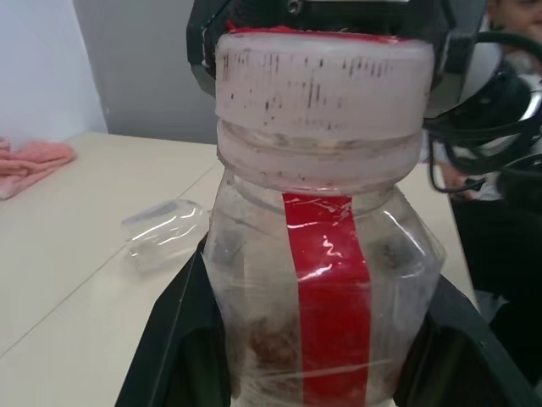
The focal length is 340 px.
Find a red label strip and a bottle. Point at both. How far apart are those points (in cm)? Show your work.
Red label strip: pixel (334, 279), depth ≈ 5.5 cm
Bottle: pixel (324, 263), depth ≈ 5.6 cm
Difference in the image plane ≈ 0.3 cm
Depth difference = 5.6 - 5.5 = 0.1 cm
Total distance = sqrt(difference in the image plane^2 + depth difference^2) = sqrt(0.3^2 + 0.1^2) = 0.3 cm
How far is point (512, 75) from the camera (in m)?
0.202
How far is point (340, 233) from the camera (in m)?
0.058
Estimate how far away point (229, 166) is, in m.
0.064
